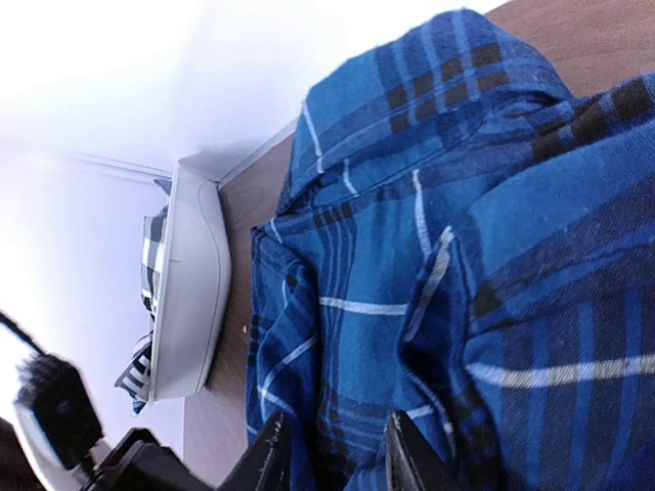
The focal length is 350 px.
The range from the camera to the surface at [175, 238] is 33.5cm.
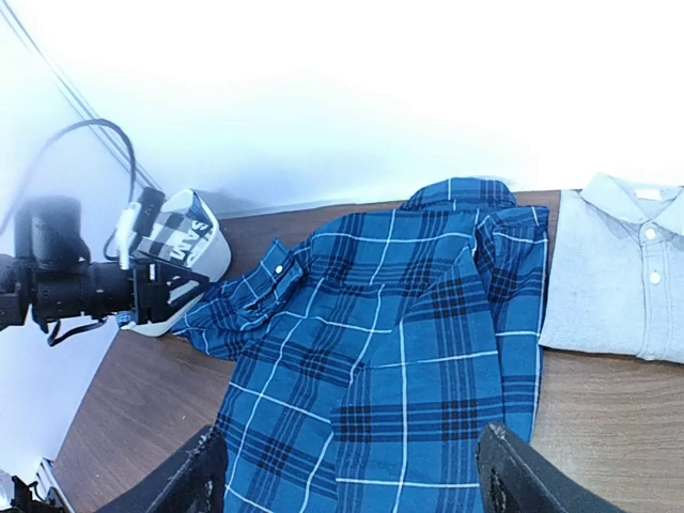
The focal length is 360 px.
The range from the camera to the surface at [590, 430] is 24.8cm.
